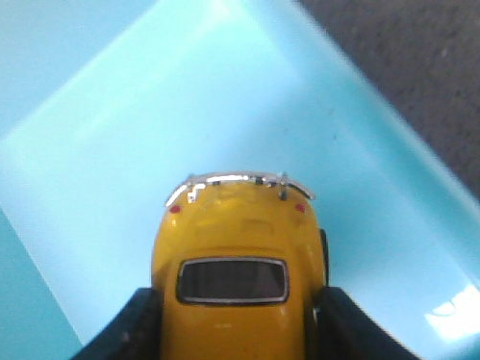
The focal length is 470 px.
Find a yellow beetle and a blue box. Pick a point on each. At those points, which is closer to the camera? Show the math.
Yellow beetle: at (233, 338), depth ≈ 10.1 cm
Blue box: at (75, 125), depth ≈ 31.4 cm
Comparison: 10.1 < 31.4
Closer: yellow beetle
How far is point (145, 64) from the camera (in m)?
0.302
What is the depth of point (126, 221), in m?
0.301
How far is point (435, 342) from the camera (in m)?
0.251
